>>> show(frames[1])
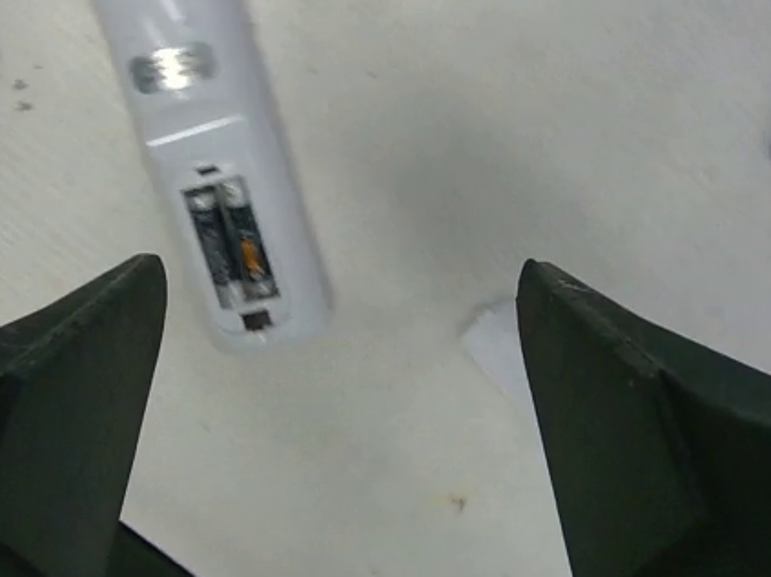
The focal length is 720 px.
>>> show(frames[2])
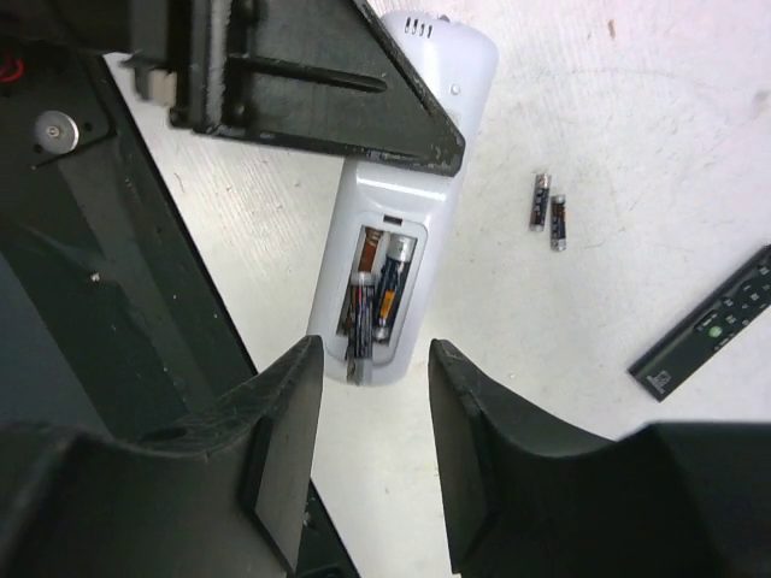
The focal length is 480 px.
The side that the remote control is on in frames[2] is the right.
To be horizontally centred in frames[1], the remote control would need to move right.
